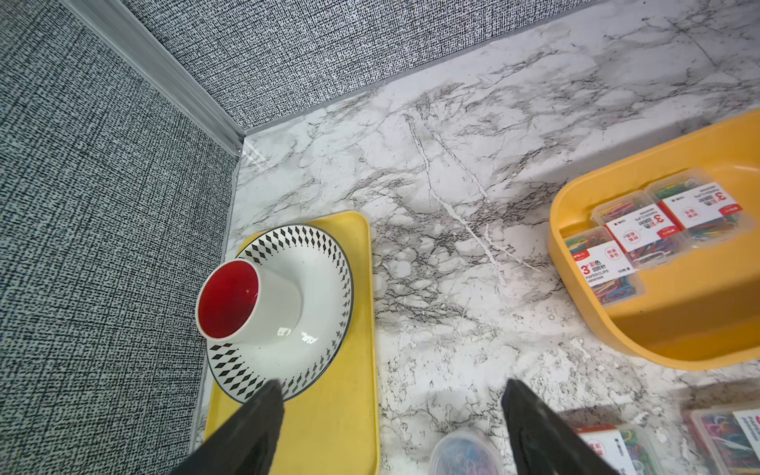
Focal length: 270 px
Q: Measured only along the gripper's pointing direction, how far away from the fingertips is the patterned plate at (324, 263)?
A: approx. 233 mm
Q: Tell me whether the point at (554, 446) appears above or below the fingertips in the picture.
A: below
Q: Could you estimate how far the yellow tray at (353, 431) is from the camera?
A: approx. 276 mm
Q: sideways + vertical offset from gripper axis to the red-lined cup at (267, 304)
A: left: 126 mm / down: 92 mm
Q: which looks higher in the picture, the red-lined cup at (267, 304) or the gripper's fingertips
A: the red-lined cup at (267, 304)
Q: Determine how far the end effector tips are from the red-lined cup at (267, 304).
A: approx. 222 mm
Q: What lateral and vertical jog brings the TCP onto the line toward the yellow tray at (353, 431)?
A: left: 36 mm / down: 202 mm
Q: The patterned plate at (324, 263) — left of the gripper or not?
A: yes
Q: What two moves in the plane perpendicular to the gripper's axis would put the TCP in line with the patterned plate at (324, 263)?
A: left: 83 mm / down: 92 mm
